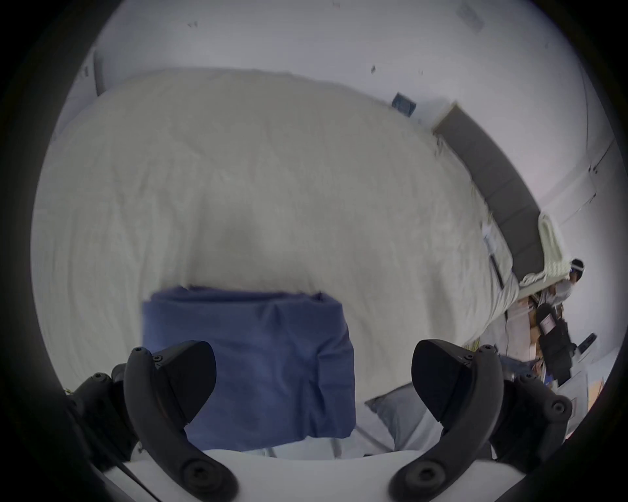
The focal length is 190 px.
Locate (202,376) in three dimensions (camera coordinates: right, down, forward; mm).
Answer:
(-51, 57, 62)

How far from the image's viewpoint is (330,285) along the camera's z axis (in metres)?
0.251

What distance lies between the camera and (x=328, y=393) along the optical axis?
181mm

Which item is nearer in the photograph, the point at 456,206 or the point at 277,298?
the point at 277,298

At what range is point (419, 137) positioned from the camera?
71.7cm

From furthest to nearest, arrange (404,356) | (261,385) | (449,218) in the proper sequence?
(449,218) > (404,356) > (261,385)

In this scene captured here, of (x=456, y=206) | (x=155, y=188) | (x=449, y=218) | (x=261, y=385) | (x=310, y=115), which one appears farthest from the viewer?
(x=456, y=206)

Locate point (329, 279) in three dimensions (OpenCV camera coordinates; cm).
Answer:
(2.0, 3.9, 25.4)

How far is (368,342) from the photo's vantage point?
0.238 m

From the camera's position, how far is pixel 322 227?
0.933 ft

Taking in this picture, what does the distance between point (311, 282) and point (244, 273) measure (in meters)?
0.088

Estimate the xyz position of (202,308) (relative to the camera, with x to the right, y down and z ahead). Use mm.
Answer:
(-125, 64, 177)

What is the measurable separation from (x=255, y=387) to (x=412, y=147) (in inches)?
33.61

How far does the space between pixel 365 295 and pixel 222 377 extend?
22.1cm

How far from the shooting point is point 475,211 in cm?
59.5

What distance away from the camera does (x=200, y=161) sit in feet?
0.819

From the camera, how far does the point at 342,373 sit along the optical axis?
19.7 cm

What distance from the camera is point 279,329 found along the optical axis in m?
0.202

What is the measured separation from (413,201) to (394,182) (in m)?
0.071

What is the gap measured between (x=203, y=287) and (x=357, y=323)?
0.681 ft

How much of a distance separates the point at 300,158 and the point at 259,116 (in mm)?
173

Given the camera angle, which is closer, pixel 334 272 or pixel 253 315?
pixel 253 315

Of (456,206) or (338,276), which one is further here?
(456,206)
